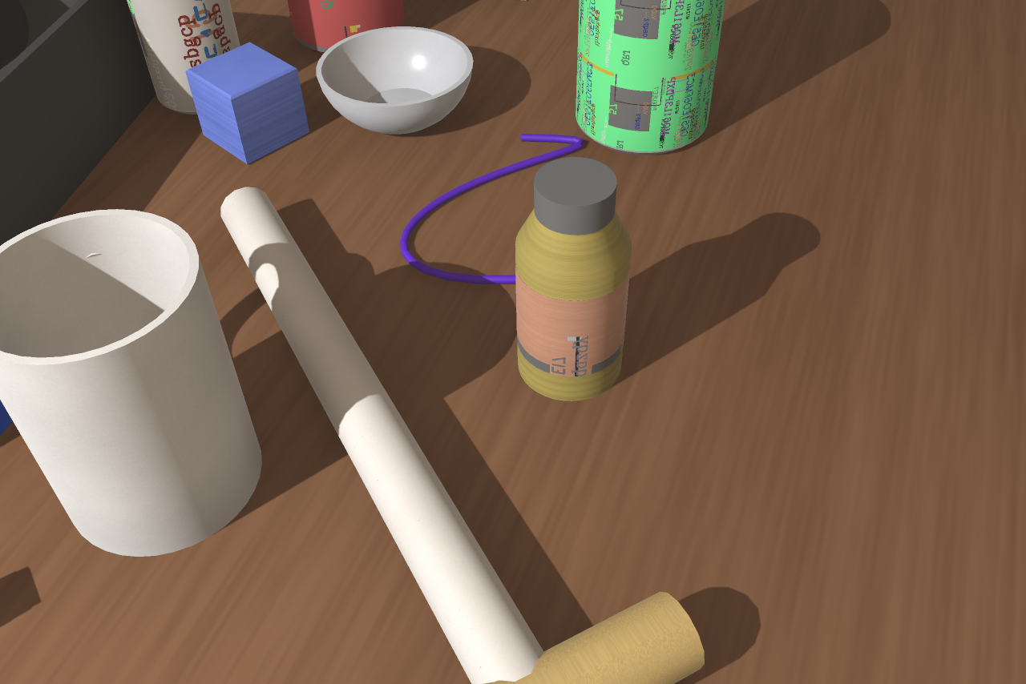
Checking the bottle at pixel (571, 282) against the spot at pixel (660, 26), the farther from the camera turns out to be the spot at pixel (660, 26).
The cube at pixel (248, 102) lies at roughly 510mm from the camera.
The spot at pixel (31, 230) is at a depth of 330mm.
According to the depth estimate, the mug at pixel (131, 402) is 305mm from the camera.
